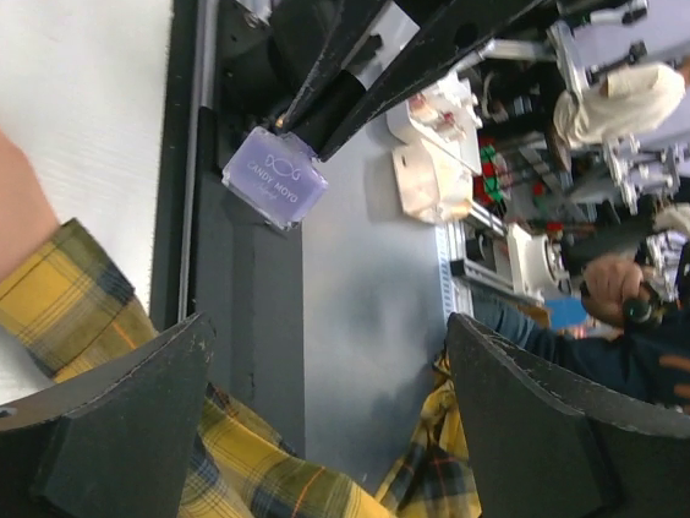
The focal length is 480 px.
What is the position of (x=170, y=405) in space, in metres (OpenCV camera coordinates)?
(-0.042, 0.035, 0.114)

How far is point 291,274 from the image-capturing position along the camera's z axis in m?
0.481

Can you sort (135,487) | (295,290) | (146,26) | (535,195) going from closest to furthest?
(135,487) < (146,26) < (295,290) < (535,195)

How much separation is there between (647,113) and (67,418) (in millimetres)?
3180

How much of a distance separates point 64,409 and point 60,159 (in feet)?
0.978

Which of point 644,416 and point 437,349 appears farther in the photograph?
point 437,349

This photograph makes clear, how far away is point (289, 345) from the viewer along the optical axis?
1.497 ft

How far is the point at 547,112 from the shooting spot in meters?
3.132

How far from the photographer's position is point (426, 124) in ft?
2.649

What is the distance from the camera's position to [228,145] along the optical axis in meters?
0.443

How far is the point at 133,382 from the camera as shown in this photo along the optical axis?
0.307 feet

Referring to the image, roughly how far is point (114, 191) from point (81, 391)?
0.297 metres

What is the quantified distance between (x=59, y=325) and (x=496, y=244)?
2.954ft

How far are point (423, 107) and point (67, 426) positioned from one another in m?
0.764

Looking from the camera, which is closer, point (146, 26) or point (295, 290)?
point (146, 26)

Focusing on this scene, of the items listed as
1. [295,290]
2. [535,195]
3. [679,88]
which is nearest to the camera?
[295,290]

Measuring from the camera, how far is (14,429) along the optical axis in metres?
0.064

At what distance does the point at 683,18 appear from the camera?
293.0 cm

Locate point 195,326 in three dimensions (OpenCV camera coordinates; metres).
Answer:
(-0.042, 0.019, 0.135)

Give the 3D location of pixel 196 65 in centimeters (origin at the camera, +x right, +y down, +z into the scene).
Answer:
(-13.8, -17.9, 44.2)

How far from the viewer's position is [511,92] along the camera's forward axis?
328.6cm

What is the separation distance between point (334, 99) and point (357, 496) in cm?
32.9

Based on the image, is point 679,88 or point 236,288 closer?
point 236,288
